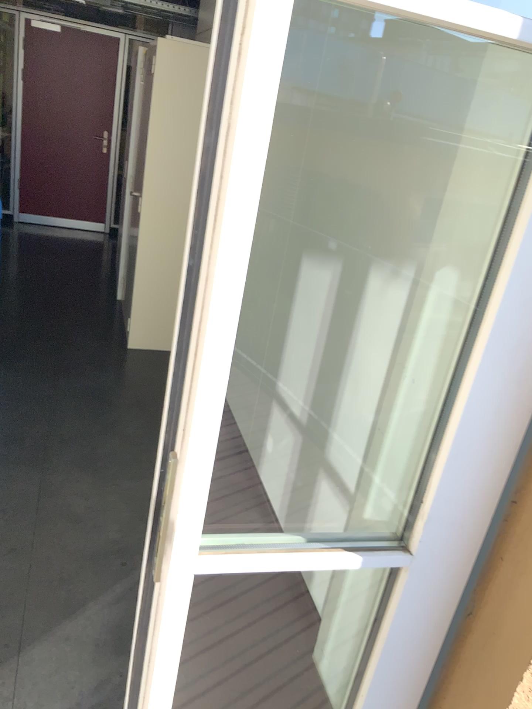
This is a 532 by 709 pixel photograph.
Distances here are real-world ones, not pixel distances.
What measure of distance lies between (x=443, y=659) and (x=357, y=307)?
1059mm

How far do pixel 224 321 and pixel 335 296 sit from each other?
4.44 feet

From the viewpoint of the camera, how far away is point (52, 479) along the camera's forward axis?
8.36ft

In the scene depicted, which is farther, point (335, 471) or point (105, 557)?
point (105, 557)

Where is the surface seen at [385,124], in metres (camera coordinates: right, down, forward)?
(0.36, -0.69, 1.79)

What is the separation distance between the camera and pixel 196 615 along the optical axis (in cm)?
179

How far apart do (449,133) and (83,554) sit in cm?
184

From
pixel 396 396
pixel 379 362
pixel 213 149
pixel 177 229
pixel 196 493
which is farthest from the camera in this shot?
pixel 177 229

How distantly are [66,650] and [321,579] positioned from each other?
2.69 ft

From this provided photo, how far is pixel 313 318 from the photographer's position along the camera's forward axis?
2262 mm

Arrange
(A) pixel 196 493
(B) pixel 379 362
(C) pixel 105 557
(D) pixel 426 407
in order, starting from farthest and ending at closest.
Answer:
(C) pixel 105 557, (B) pixel 379 362, (D) pixel 426 407, (A) pixel 196 493

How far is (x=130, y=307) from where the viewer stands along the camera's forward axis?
4.07 metres

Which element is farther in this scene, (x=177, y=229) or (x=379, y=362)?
(x=177, y=229)

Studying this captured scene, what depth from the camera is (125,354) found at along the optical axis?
393 centimetres

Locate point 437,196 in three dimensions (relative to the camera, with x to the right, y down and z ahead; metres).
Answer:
(0.43, -0.39, 1.49)

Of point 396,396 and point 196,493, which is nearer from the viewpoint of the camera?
point 196,493

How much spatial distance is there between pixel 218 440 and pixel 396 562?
1.70 meters

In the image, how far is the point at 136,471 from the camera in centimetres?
271

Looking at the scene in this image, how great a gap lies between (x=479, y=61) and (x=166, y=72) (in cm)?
273

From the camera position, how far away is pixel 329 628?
1724mm

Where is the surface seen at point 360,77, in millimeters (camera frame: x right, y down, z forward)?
(315, -930, 2008)

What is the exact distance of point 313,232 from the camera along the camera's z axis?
2.34 metres

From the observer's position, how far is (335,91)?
219 centimetres
